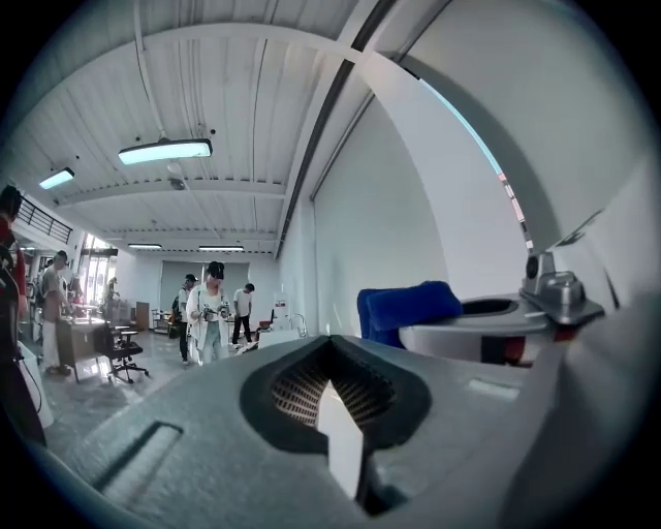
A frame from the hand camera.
Is pixel column 293, row 126 located more distant from the camera compared to pixel column 425, row 247? Answer in JSON.
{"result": true}
I'm trying to tell which is farther from the camera, pixel column 298, row 311 or pixel column 264, row 312. Answer in JSON.
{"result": "pixel column 264, row 312"}
What's the spatial distance between pixel column 425, row 247 and pixel column 293, row 126 in millimeters? Answer in JSON.
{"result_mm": 1777}
Q: distance between pixel column 443, row 236 and pixel column 365, row 368 in millimeters? Answer in JSON.
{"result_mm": 453}
Which is further into the scene, pixel column 343, row 117 or pixel column 443, row 236? Answer in JSON.
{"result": "pixel column 343, row 117"}
How far is pixel column 343, row 117 from pixel column 264, row 312 in millimeters? Answer in JSON.
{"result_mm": 4599}
How far does the camera sit from pixel column 365, row 368 in millimeters? Answer in JSON.
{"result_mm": 67}
